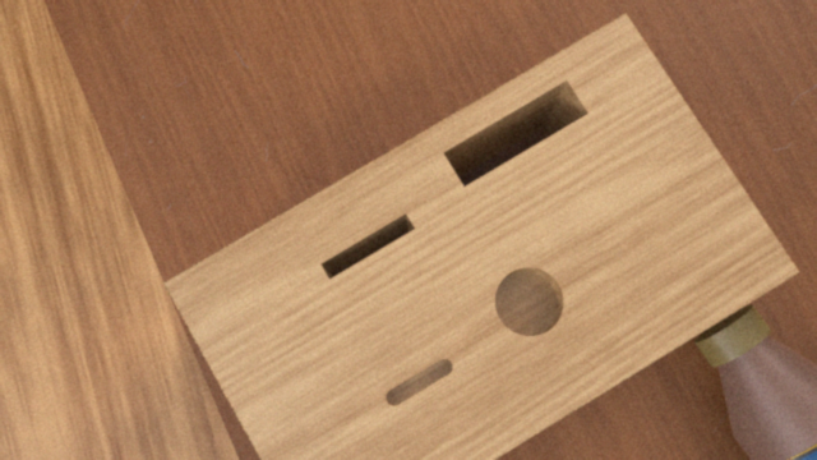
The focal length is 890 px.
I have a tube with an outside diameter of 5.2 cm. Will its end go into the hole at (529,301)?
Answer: No.
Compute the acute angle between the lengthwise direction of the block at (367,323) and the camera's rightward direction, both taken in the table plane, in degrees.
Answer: 31 deg.
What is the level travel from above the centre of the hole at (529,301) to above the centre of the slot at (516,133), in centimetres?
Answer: 6.9 cm.
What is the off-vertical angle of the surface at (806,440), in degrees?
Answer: 72 deg.
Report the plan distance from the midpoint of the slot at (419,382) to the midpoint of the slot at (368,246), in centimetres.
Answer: 5.7 cm.
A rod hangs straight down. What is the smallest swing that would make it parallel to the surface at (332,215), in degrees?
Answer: 90 deg.
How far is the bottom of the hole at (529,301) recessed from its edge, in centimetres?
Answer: 1.5 cm.
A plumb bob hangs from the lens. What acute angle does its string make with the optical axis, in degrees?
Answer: 9 deg.
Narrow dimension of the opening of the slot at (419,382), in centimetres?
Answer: 0.6 cm.
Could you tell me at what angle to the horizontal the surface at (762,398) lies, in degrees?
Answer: 38 deg.
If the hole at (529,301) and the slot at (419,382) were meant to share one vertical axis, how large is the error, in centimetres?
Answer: 5.4 cm.
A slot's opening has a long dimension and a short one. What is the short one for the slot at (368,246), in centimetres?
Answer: 0.7 cm.
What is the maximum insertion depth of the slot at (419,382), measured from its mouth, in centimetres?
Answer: 0.7 cm.
